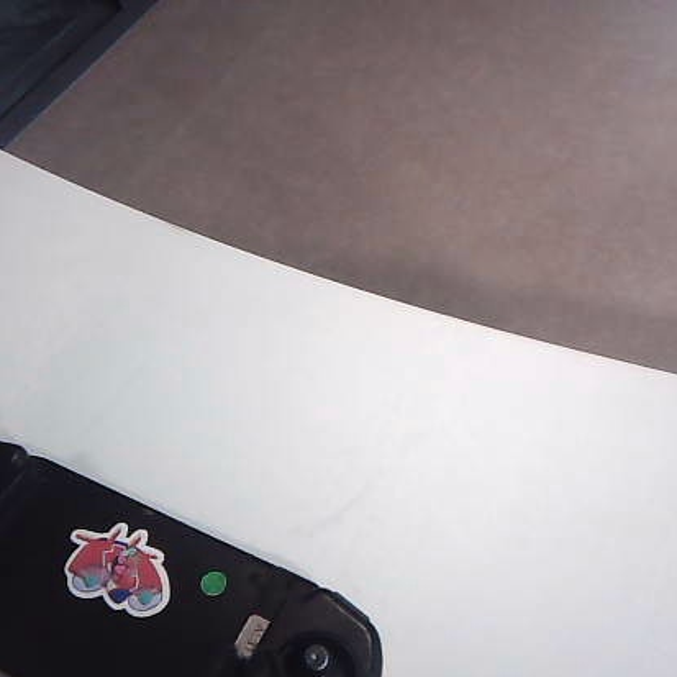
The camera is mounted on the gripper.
If x were measured leftward from the right edge, which of the remote control near x=2, y=569 and the image centre would have the higher x, the centre or the object?
A. the object
B. the centre
A
Would shoving the remote control near x=2, y=569 leftward bring it closer to the middle of the picture?
A. no
B. yes
A
